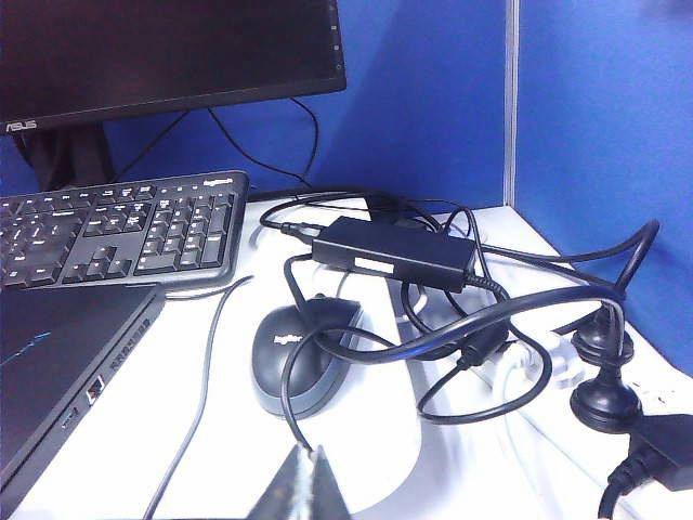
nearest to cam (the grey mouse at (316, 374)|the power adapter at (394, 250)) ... the grey mouse
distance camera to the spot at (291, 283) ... 34 cm
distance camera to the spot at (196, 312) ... 38 cm
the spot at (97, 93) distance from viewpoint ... 46 cm
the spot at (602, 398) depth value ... 27 cm
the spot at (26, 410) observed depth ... 26 cm
